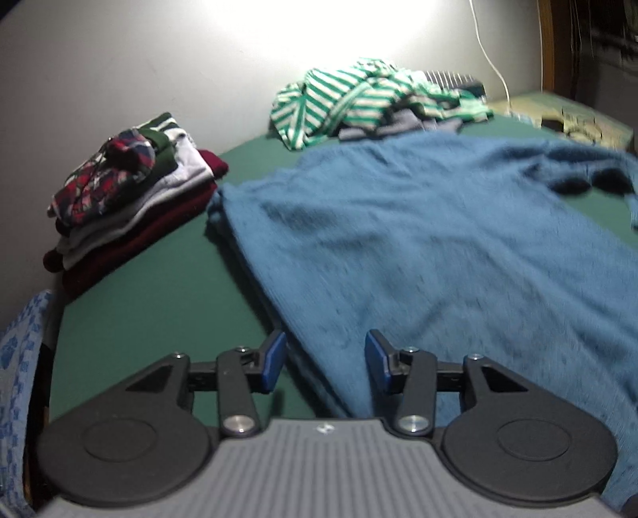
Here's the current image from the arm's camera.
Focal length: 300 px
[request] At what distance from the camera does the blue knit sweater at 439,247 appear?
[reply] 19.6 cm
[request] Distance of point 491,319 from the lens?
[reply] 15.2 cm
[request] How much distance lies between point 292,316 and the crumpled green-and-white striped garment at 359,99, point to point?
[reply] 35.9 cm
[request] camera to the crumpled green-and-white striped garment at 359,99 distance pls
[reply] 39.6 cm
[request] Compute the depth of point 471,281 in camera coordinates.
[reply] 17.2 cm
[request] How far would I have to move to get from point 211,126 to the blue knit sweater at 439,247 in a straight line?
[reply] 49.1 cm
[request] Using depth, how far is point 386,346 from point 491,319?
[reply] 8.0 cm
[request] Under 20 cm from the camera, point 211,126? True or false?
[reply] false
